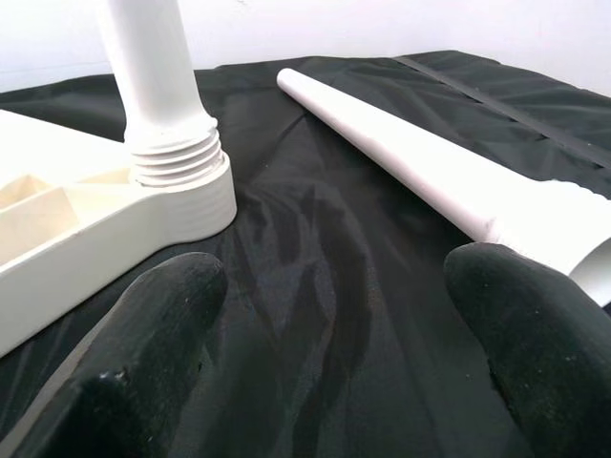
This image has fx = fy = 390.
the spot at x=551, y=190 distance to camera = 5.9 in
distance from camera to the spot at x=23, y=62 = 19.1 in
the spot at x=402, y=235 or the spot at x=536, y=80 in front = The spot at x=402, y=235
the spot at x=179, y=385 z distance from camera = 2.8 in
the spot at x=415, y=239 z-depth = 7.6 in
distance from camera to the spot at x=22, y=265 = 5.7 in
